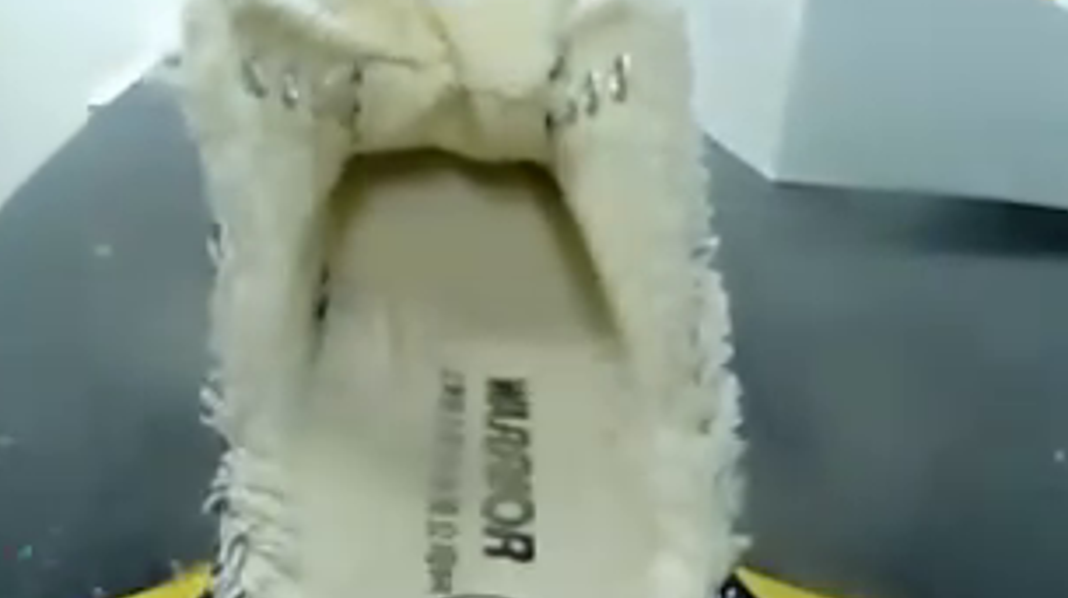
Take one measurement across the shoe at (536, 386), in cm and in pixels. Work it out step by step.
True size ≈ 7.2 cm
Edges: (212, 411), (729, 372)
Apparent size = √((729 − 212)² + (411 − 372)²) = 518 px
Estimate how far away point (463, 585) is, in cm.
11.0
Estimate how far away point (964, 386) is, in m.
0.205
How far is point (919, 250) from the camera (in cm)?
30.3
